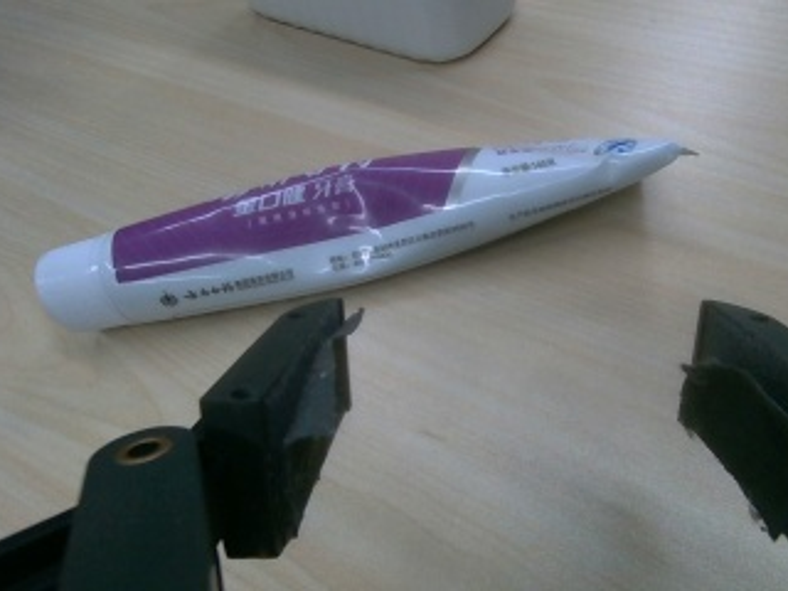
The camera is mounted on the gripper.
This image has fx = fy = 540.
The white-and-purple toothpaste tube measures 3.6cm across.
At full length, the white-and-purple toothpaste tube measures close to 19.1cm.
